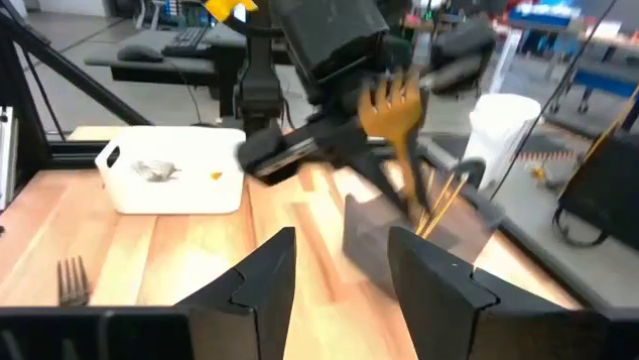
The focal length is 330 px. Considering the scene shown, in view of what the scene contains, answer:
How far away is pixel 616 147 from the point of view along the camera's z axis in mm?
1849

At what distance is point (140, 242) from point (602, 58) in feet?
16.208

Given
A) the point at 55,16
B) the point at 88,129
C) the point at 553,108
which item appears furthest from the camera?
the point at 55,16

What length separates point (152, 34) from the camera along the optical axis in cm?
117.0

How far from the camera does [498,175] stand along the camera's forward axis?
230.3cm

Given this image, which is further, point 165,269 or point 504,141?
point 504,141

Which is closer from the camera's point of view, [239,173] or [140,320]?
[140,320]

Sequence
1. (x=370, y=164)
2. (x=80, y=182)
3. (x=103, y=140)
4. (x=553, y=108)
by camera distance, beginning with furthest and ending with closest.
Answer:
(x=553, y=108)
(x=103, y=140)
(x=80, y=182)
(x=370, y=164)

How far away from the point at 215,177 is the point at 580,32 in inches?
225.71

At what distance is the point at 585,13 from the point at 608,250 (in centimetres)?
418.8

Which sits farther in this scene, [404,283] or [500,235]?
[500,235]

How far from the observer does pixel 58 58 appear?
1.502 feet

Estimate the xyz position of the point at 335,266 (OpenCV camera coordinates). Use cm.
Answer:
(2.0, 11.2, 42.3)

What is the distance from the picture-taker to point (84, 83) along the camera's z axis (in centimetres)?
47.8

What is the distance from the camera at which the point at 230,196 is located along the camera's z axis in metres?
0.472

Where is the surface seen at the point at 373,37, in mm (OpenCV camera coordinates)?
(30, -78, 179)

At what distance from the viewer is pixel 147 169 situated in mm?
516

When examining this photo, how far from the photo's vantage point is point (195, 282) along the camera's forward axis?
0.374 meters

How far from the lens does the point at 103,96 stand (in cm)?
49.3

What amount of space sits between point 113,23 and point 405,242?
244.42 inches

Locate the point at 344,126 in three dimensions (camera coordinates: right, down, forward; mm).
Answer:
(15, -33, 205)

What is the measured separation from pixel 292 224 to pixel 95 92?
35.9cm

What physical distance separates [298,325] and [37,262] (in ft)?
1.022
